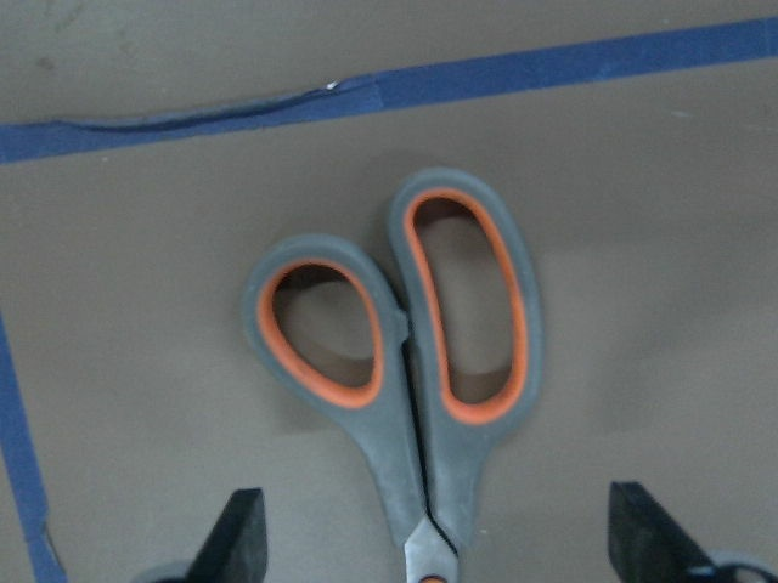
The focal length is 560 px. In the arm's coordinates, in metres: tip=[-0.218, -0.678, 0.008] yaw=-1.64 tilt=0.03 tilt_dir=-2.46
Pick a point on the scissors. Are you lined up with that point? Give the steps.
Scissors: pixel (430, 503)
Where the gripper would land: (433, 496)
Error right in the image ~ -0.001 m
Error up in the image ~ -0.002 m
Image right, in the arm's axes = (cos(yaw), sin(yaw)) = (cos(-1.64), sin(-1.64)) = (-0.069, -0.998)
Image up, in the arm's axes = (-sin(yaw), cos(yaw)) = (0.998, -0.069)
Move = error right * image right + error up * image up = -0.001 * (-0.069, -0.998) + (-0.002) * (0.998, -0.069) = (-0.002, 0.001) m
New position = tip + move = (-0.218, -0.678) + (-0.002, 0.001) = (-0.220, -0.677) m
Length of the move = sqrt((-0.002)**2 + 0.001**2) = 0.002 m
Lined up (within 0.02 m)? 0.002 < 0.02, so yes
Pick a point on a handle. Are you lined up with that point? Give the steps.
Handle: pixel (460, 431)
Where the gripper would land: (433, 496)
Error right in the image ~ 0.008 m
Error up in the image ~ 0.020 m
Image right, in the arm's axes = (cos(yaw), sin(yaw)) = (cos(-1.64), sin(-1.64)) = (-0.069, -0.998)
Image up, in the arm's axes = (-sin(yaw), cos(yaw)) = (0.998, -0.069)
Move = error right * image right + error up * image up = 0.008 * (-0.069, -0.998) + 0.020 * (0.998, -0.069) = (0.019, -0.009) m
New position = tip + move = (-0.218, -0.678) + (0.019, -0.009) = (-0.199, -0.687) m
Length of the move = sqrt(0.019**2 + (-0.009)**2) = 0.021 m
Lined up (within 0.02 m)? 0.021 >= 0.02, so no
